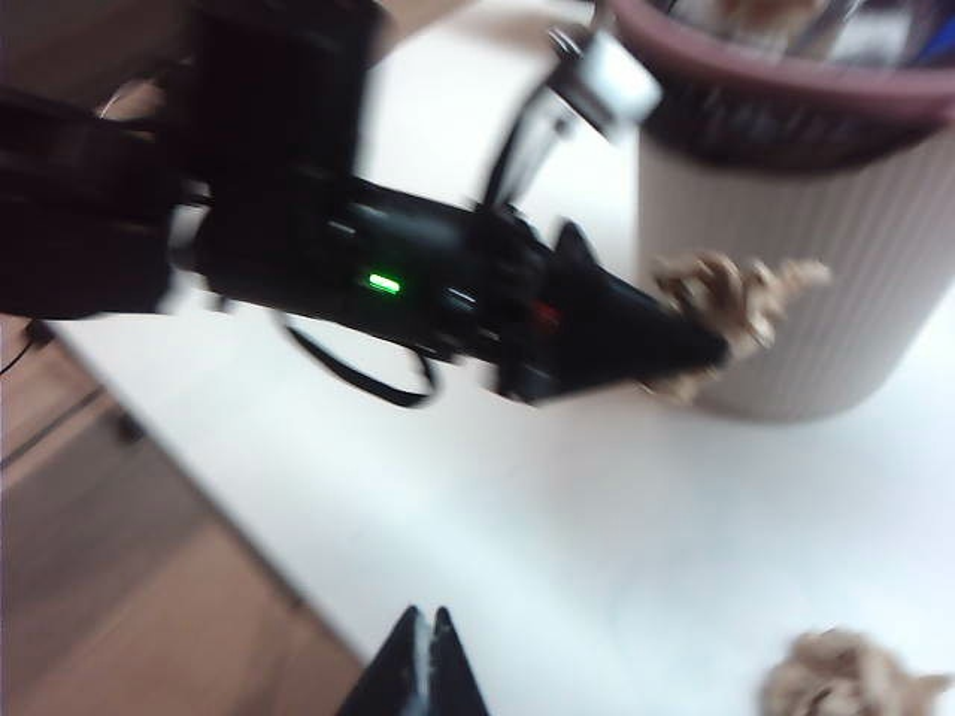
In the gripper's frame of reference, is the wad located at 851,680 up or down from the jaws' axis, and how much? Down: 9.4 inches.
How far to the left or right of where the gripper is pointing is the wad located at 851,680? Right: 7.5 inches.
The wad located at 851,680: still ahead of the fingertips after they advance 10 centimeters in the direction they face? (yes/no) Yes.
